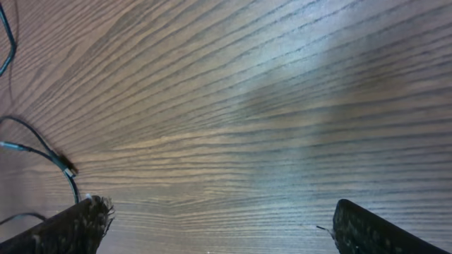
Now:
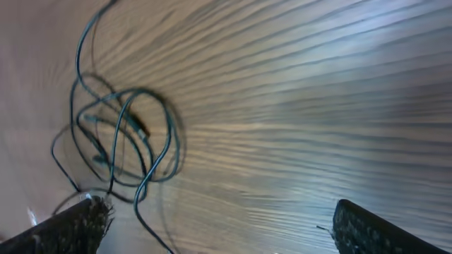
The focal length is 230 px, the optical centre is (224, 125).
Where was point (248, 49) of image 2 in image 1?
[143, 73]
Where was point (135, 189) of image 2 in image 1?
hidden
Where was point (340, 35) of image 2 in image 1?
[204, 54]
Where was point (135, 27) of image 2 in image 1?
[44, 64]
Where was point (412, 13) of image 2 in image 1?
[245, 32]
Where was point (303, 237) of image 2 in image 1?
[224, 231]
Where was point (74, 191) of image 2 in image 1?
hidden
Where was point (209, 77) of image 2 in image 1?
[117, 101]
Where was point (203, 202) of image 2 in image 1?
[140, 219]
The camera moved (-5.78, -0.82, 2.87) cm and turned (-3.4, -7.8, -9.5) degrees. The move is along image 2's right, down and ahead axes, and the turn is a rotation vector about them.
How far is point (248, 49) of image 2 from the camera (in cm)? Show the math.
Same point in image 1: (143, 73)
Lens distortion: small
Corrected for the turn = (143, 73) rotated by (3.4, 7.8, 9.5) degrees = (186, 51)
Disparity in x = 186 - 248 = -62 px
Pixels from centre = 186 - 224 = -38 px
Depth = (focal length * move right - pixels from centre * move ahead) / disparity = (230 * (-5.78) - (-38) * 2.87) / (-62) = (-1329.4 - (-109.06)) / (-62) = -1220.34 / (-62) = 19.7 cm
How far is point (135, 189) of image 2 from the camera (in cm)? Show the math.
Same point in image 1: hidden, so can't triangulate
Depth by eye ~ 36.9 cm
